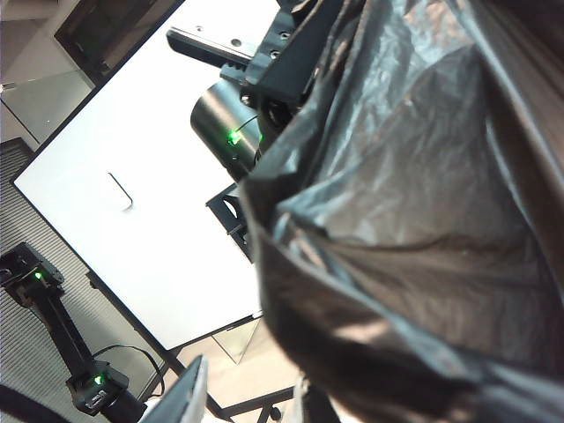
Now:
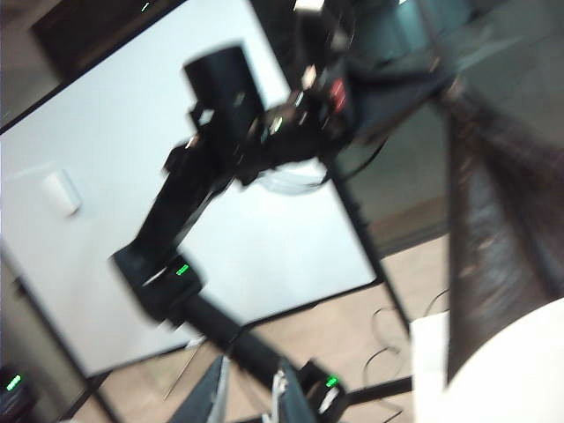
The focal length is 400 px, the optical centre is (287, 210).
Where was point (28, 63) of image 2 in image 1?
[61, 65]
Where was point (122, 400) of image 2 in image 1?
hidden
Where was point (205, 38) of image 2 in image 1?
[227, 16]
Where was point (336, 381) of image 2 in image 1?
moved
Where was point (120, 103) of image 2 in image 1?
[154, 96]
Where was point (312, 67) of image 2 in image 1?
moved
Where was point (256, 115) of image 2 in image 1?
moved
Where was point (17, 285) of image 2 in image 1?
[89, 280]
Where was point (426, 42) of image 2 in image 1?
out of view
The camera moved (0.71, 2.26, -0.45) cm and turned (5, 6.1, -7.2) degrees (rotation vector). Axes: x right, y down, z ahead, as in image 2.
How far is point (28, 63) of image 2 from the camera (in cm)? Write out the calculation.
In image 1: (61, 65)
Lens distortion: small
Corrected for the turn = (61, 65) rotated by (-5, -6.1, 7.2) degrees = (29, 65)
Disparity in y = 65 - 63 = 2 px, too small to triangulate
Estimated depth: about 269.0 cm
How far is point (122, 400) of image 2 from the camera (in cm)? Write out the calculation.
In image 1: hidden, so can't triangulate
Estimated depth: about 261.7 cm
